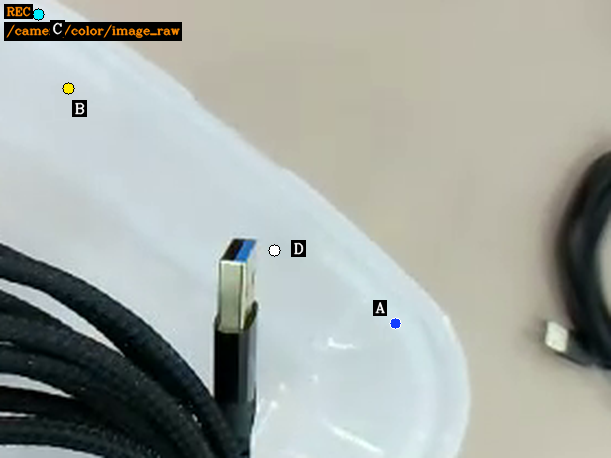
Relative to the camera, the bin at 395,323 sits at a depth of 228 mm.
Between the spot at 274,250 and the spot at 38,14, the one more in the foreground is the spot at 38,14.
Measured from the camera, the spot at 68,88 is 220 mm away.
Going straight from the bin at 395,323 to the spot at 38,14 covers 133 mm.
